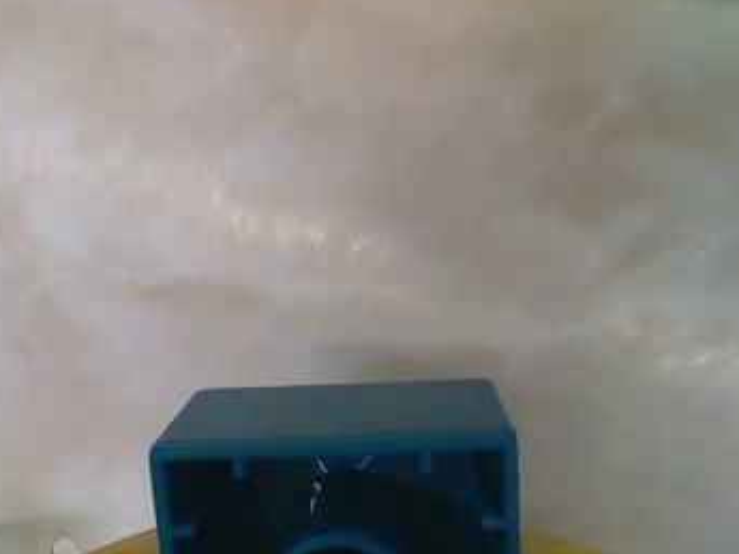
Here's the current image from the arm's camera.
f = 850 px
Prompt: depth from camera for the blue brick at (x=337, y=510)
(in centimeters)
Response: Depth: 8.0 cm.

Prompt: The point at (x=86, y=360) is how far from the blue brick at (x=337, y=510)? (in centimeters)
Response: Estimated: 6.5 cm.

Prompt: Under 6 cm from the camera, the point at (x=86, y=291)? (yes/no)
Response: no

